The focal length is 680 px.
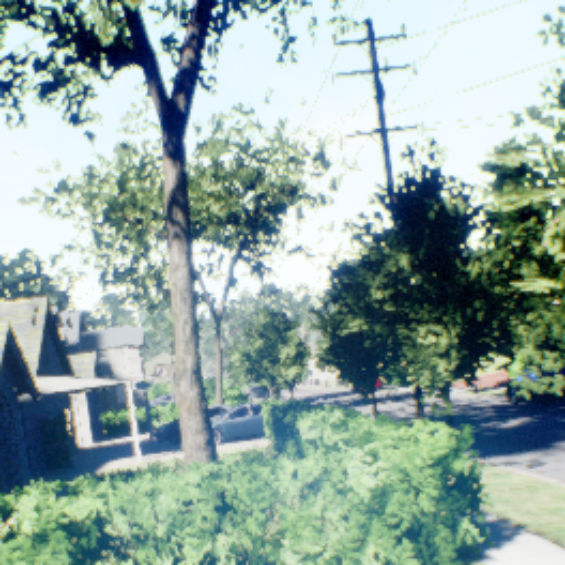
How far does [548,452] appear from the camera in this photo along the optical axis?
17.3m

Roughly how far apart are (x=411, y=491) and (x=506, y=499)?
4848 mm

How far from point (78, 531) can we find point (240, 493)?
233cm

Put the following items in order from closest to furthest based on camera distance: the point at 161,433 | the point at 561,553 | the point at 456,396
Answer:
1. the point at 561,553
2. the point at 161,433
3. the point at 456,396

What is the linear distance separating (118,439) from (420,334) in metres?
29.6

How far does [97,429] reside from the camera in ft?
142

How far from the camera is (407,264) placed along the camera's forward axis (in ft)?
55.4

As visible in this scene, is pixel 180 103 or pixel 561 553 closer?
pixel 561 553

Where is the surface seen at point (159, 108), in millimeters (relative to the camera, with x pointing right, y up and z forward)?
(-2693, 3557, 15149)

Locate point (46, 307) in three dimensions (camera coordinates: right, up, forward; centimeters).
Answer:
(-1102, -129, 3096)

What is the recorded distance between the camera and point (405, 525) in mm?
8025

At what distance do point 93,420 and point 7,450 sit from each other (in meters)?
23.0

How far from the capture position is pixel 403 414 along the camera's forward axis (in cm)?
3372

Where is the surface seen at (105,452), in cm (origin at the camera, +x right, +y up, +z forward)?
(-902, -877, 3318)

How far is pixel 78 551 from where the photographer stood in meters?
8.29

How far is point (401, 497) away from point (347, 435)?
3463 millimetres

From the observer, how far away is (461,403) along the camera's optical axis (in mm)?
36012

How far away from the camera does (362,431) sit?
10705 millimetres

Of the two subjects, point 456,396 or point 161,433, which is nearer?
point 161,433

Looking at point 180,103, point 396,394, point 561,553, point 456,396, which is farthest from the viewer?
point 396,394

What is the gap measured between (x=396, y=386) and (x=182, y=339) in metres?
51.7

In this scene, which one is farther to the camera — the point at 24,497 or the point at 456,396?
the point at 456,396

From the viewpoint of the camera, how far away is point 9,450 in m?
19.2
